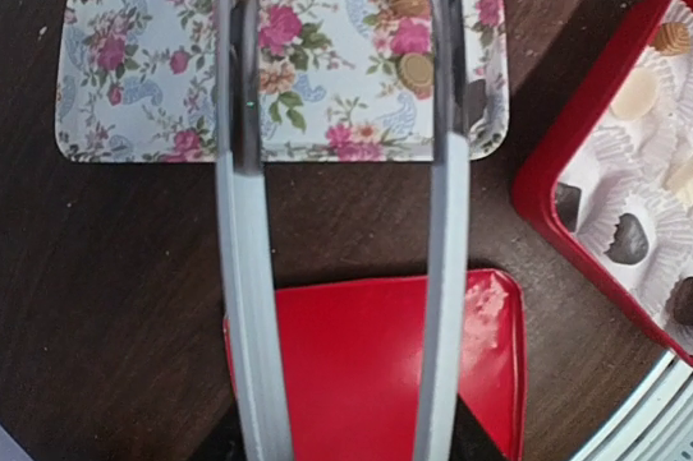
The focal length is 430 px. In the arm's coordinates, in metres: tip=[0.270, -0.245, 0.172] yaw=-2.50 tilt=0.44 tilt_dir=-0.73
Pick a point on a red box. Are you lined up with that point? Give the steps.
Red box: at (535, 184)
Where the gripper would land: (373, 269)
Offset right in the picture ≈ 0.084 m
Offset up in the picture ≈ 0.051 m
Picture right, in the arm's axes = (cos(yaw), sin(yaw)) = (cos(-2.50), sin(-2.50)) = (-0.801, -0.598)
Picture up, in the arm's axes = (-sin(yaw), cos(yaw)) = (0.598, -0.801)
Move = offset right × picture right + offset up × picture up = 0.084 × (-0.801, -0.598) + 0.051 × (0.598, -0.801) = (-0.037, -0.091) m
New position = tip + move = (0.270, -0.245) + (-0.037, -0.091) = (0.233, -0.336) m
Length of the move = √((-0.037)² + (-0.091)²) = 0.098 m
Lined up (within 0.02 m)? 0.098 ≥ 0.02, so no
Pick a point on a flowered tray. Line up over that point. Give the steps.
Flowered tray: at (134, 83)
Where the gripper would land: (373, 269)
Offset right in the picture ≈ -0.159 m
Offset up in the picture ≈ 0.118 m
Picture right, in the arm's axes = (cos(yaw), sin(yaw)) = (cos(-2.50), sin(-2.50)) = (-0.801, -0.598)
Picture up, in the arm's axes = (-sin(yaw), cos(yaw)) = (0.598, -0.801)
Move = offset right × picture right + offset up × picture up = -0.159 × (-0.801, -0.598) + 0.118 × (0.598, -0.801) = (0.198, 0.001) m
New position = tip + move = (0.270, -0.245) + (0.198, 0.001) = (0.468, -0.244) m
Length of the move = √(0.198² + 0.001²) = 0.198 m
Already lined up (within 0.02 m)? 0.198 ≥ 0.02, so no
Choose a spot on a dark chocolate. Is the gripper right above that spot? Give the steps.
Dark chocolate: at (629, 248)
Where the gripper would land: (373, 269)
Offset right in the picture ≈ 0.158 m
Offset up in the picture ≈ 0.012 m
Picture right, in the arm's axes = (cos(yaw), sin(yaw)) = (cos(-2.50), sin(-2.50)) = (-0.801, -0.598)
Picture up, in the arm's axes = (-sin(yaw), cos(yaw)) = (0.598, -0.801)
Move = offset right × picture right + offset up × picture up = 0.158 × (-0.801, -0.598) + 0.012 × (0.598, -0.801) = (-0.119, -0.104) m
New position = tip + move = (0.270, -0.245) + (-0.119, -0.104) = (0.151, -0.349) m
Length of the move = √((-0.119)² + (-0.104)²) = 0.158 m
Lined up (within 0.02 m)? 0.158 ≥ 0.02, so no
